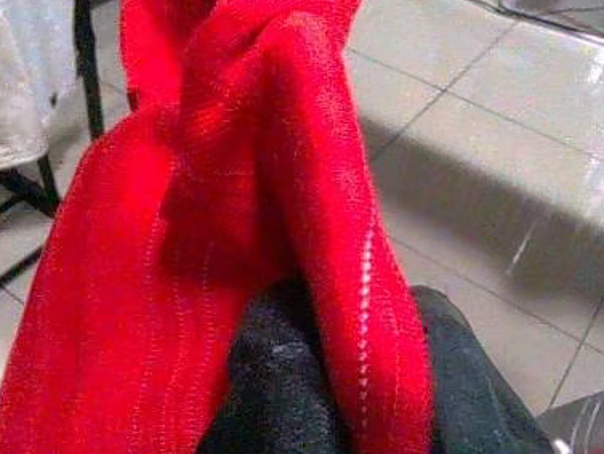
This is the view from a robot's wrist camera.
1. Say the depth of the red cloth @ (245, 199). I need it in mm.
roughly 86mm
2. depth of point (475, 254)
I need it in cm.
roughly 127.1cm
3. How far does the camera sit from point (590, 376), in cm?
roughly 110.4cm
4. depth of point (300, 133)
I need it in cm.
roughly 6.9cm
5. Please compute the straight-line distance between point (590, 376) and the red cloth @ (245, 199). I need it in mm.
roughly 1165mm
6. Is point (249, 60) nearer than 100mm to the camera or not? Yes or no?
yes
